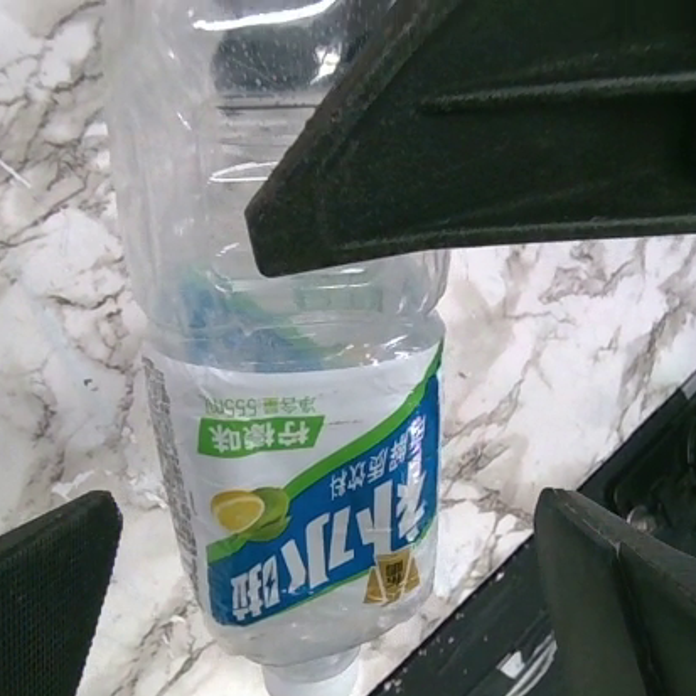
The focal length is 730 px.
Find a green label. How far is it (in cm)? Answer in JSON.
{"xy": [231, 437], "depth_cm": 14.4}
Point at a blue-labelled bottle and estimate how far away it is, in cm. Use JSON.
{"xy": [292, 361], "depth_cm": 13.9}
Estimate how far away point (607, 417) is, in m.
0.48
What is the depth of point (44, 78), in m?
0.30
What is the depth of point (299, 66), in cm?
11.7
